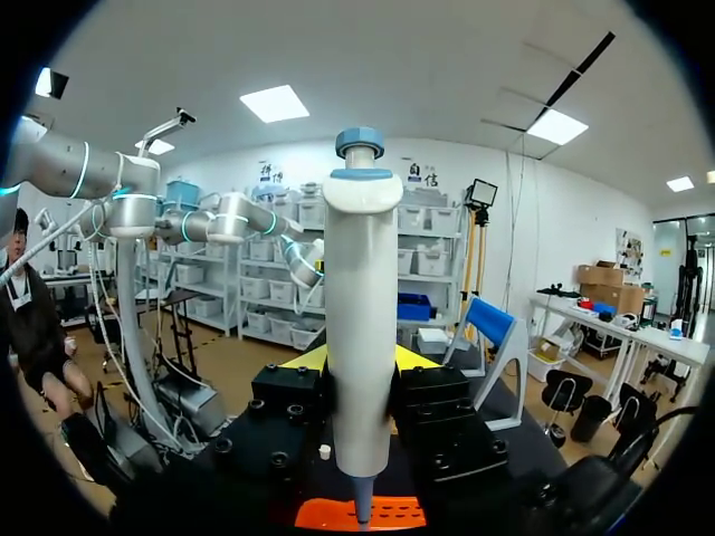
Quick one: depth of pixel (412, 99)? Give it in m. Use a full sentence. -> Along the camera's viewing axis, pixel (412, 99) is 1.86 m out.
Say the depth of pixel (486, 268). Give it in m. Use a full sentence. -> The camera sees pixel (486, 268) at a depth of 2.55 m.
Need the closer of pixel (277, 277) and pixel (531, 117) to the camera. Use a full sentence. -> Looking at pixel (277, 277) and pixel (531, 117), what sits nearer the lens is pixel (531, 117).
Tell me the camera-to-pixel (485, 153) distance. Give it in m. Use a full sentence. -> Seen from the camera, pixel (485, 153) lies at a depth of 2.52 m.
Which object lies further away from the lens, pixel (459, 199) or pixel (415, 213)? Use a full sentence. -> In terms of distance to the camera, between pixel (459, 199) and pixel (415, 213) the larger belongs to pixel (459, 199).
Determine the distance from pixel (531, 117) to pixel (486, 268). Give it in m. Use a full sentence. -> Measured in 3D, the distance from pixel (531, 117) to pixel (486, 268) is 1.84 m.
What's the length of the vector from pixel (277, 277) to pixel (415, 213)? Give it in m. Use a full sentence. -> A straight line from pixel (277, 277) to pixel (415, 213) would be 1.79 m long.
